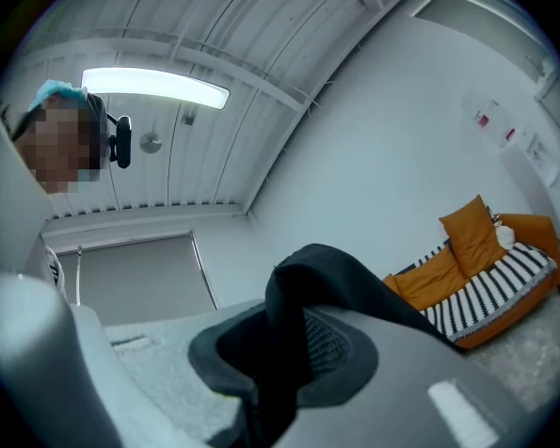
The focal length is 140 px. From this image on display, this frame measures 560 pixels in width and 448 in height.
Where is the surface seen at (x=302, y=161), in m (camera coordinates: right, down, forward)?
(0.318, -0.900, 1.935)

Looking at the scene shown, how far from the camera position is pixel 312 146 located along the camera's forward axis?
178.8 centimetres

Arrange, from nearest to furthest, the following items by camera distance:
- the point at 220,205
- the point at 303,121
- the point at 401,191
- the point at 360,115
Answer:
1. the point at 401,191
2. the point at 360,115
3. the point at 303,121
4. the point at 220,205

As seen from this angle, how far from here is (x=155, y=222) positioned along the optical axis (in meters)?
1.872

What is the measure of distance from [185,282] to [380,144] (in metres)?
3.008

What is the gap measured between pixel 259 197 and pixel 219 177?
32.66 inches

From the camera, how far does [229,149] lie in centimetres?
187.4

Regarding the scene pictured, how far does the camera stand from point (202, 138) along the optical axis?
1565 mm

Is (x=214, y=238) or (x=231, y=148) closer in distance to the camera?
(x=231, y=148)

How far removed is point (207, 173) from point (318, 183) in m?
1.641

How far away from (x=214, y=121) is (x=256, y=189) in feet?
4.203

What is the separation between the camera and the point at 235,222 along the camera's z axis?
2695 mm

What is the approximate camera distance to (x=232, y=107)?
1.428 m

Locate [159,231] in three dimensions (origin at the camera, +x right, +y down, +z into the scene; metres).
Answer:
(-1.878, 0.096, 1.852)

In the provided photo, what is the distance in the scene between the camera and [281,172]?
2.244 metres

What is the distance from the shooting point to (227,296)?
189.9cm

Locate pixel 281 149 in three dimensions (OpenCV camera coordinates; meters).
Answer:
(0.024, -1.225, 2.184)

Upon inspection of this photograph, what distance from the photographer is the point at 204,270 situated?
1946 millimetres

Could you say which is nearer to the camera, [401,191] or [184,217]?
[401,191]

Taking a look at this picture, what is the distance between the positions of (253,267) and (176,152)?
2.063 metres

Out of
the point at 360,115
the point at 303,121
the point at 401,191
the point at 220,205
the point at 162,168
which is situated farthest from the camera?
the point at 220,205

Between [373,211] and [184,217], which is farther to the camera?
[184,217]

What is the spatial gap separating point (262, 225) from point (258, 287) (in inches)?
44.64
